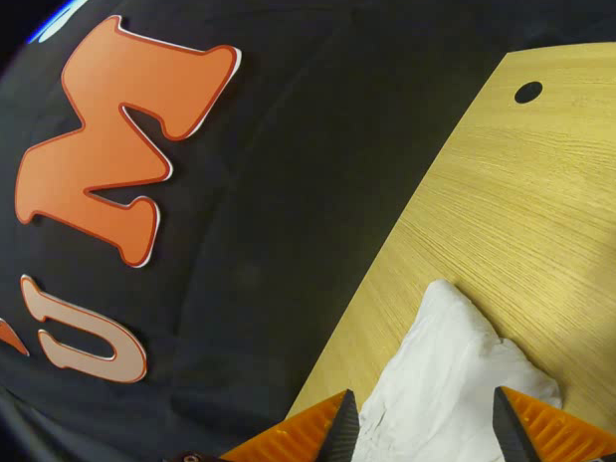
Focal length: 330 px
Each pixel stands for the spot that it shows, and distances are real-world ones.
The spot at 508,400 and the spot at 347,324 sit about 17 inches from each other.
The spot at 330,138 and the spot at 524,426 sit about 17 inches from each other.
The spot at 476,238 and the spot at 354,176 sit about 8 inches from each other.
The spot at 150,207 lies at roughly 16 inches from the camera.
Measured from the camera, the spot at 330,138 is 17 inches away.
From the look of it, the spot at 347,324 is 21 inches from the camera.
